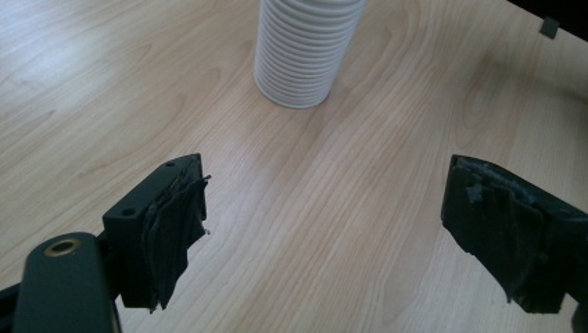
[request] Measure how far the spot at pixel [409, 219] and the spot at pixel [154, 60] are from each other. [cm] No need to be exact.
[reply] 26 centimetres
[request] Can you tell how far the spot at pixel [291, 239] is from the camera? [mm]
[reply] 211 millimetres
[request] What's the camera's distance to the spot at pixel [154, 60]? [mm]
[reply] 266 millimetres
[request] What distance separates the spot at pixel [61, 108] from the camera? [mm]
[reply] 228 millimetres
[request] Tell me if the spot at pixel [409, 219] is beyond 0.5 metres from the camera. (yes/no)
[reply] no
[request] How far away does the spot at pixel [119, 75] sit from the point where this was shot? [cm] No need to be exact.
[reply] 25 centimetres
